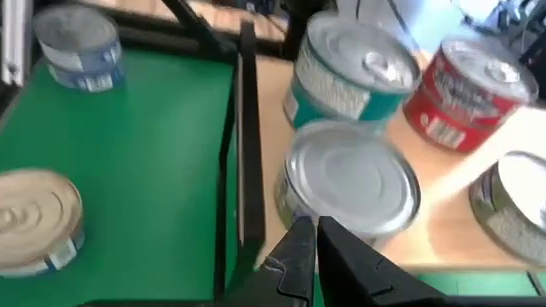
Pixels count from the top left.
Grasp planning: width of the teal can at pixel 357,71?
79 mm

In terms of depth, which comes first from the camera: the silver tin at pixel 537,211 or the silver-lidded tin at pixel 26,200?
The silver tin

